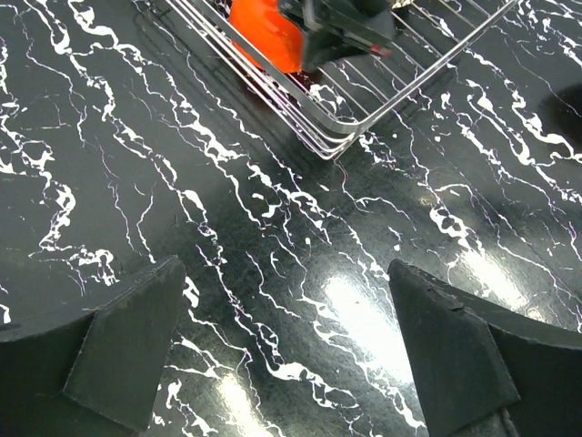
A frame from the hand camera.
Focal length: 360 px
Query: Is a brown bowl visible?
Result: no
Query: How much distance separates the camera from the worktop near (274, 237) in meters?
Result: It's 0.352 metres away.
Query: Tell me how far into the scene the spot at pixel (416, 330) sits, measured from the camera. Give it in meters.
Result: It's roughly 0.121 metres from the lens.
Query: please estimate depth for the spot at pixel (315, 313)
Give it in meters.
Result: Approximately 0.335 metres.
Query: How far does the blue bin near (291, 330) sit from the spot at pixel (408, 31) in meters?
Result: I can't tell, because I don't see any blue bin.
